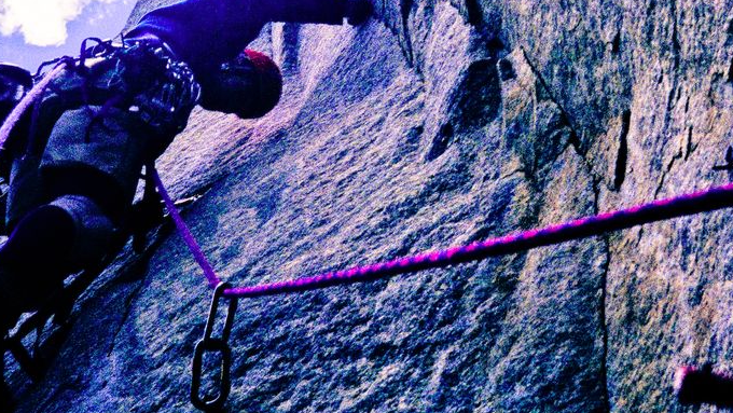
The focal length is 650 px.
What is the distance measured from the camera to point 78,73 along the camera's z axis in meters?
3.47

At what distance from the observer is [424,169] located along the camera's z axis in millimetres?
2501

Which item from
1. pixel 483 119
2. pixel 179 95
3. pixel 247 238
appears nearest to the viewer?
pixel 483 119

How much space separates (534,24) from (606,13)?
0.52 meters

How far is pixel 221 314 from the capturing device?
251 cm

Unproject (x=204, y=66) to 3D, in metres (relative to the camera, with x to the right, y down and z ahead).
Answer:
(-0.98, -0.87, 4.09)

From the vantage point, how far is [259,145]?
425 cm

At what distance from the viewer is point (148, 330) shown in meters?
2.81

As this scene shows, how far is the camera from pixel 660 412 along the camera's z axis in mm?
1204

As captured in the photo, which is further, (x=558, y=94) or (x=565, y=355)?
(x=558, y=94)

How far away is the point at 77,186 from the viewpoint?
3.12 meters

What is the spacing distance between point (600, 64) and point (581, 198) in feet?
1.23

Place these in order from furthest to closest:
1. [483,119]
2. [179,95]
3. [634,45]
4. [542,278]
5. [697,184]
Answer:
[179,95]
[483,119]
[542,278]
[634,45]
[697,184]

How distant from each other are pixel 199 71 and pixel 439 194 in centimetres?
231

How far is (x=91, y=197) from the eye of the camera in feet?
10.3

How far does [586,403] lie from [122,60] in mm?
3030

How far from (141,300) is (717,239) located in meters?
2.63

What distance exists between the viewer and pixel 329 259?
2.51 meters

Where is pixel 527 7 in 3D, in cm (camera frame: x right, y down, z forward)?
(53, -66, 206)

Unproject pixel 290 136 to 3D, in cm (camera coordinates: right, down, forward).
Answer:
(-45, -43, 398)

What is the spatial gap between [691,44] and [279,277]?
1818 millimetres

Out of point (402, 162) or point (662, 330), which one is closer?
point (662, 330)
